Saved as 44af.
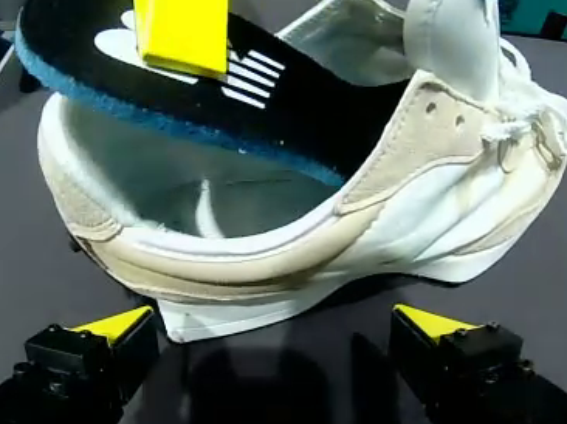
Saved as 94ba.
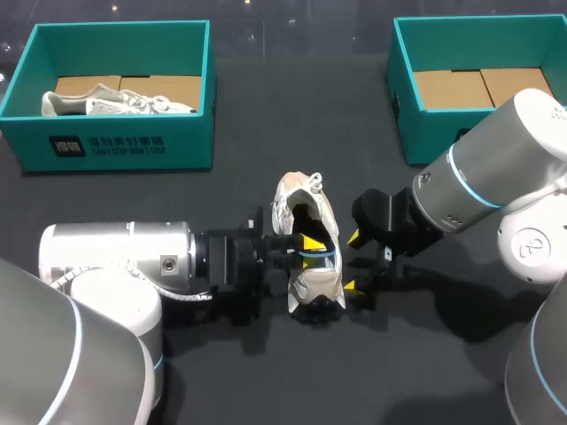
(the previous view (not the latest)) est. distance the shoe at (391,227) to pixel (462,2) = 7 centimeters.
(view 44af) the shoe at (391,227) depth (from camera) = 10 centimeters.
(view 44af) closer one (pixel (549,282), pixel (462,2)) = Pixel (462,2).
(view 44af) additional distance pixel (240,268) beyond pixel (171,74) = 3 centimeters.
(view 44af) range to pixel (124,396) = 8 centimeters.
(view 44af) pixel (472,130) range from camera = 9 centimeters.
